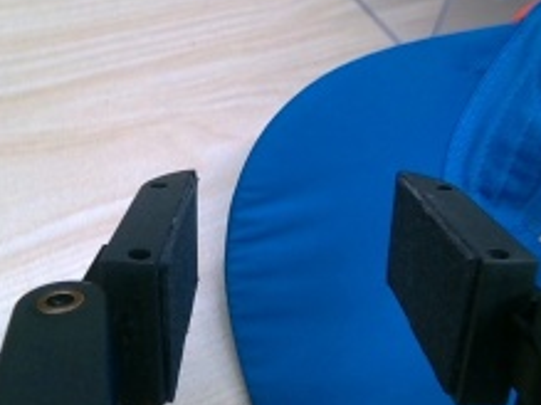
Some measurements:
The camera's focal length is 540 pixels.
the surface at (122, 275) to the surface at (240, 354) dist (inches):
3
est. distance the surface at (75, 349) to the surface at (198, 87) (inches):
6
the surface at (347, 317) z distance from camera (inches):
6
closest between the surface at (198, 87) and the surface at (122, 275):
surface at (122, 275)
